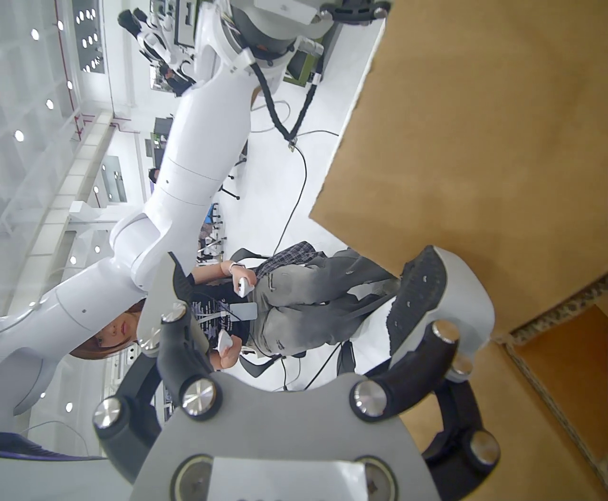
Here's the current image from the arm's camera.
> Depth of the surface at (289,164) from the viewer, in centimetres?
185.7 cm
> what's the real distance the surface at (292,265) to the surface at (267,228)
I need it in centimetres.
129.2 cm
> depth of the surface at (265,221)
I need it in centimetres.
223.1 cm
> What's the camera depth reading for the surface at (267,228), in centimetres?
218.1 cm
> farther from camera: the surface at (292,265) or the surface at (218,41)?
the surface at (292,265)
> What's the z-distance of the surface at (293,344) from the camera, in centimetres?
83.5 cm
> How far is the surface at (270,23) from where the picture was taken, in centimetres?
15.5 cm
